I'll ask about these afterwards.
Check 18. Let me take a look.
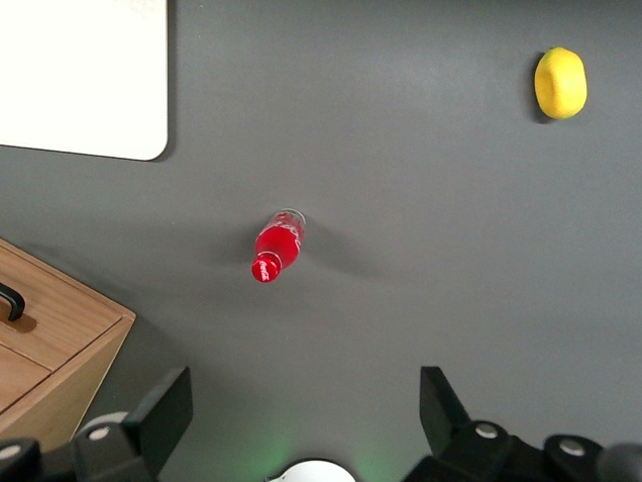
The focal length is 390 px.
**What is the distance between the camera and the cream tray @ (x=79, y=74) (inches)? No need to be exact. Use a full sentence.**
Looking through the camera, the cream tray @ (x=79, y=74) is about 21 in away.

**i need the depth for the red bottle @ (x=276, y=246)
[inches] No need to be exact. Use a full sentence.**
The camera sees the red bottle @ (x=276, y=246) at a depth of 17 in.

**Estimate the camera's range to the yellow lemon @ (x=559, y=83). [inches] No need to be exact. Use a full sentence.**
The z-distance from the camera to the yellow lemon @ (x=559, y=83) is 18 in.

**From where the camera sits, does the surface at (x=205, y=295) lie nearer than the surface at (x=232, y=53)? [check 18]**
No.

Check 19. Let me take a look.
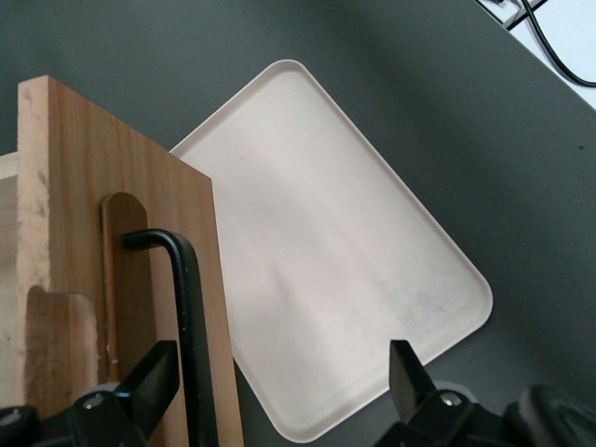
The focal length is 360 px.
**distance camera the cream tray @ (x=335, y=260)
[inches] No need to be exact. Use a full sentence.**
The depth of the cream tray @ (x=335, y=260) is 16 in.

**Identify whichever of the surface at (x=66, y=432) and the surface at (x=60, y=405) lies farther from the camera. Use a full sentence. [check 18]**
Between the surface at (x=66, y=432) and the surface at (x=60, y=405), the one lying at greater depth is the surface at (x=66, y=432).

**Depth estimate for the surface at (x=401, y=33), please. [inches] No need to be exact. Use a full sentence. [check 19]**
The camera's distance to the surface at (x=401, y=33) comes out to 16 in.

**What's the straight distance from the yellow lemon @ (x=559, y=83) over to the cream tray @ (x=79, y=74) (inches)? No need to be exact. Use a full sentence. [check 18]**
From the yellow lemon @ (x=559, y=83) to the cream tray @ (x=79, y=74) it is 25 in.

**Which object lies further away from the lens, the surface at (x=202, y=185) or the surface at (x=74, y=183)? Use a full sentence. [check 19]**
Depth comparison of the surface at (x=202, y=185) and the surface at (x=74, y=183): the farther is the surface at (x=202, y=185).

